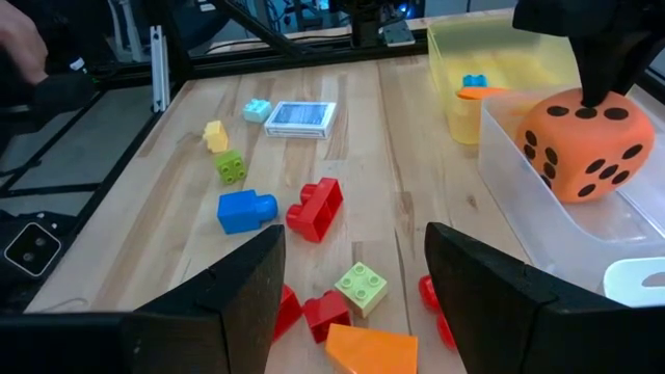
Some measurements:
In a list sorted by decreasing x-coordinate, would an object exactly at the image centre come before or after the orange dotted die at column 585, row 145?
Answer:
after
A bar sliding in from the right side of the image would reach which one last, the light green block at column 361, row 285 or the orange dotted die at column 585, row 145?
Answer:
the light green block
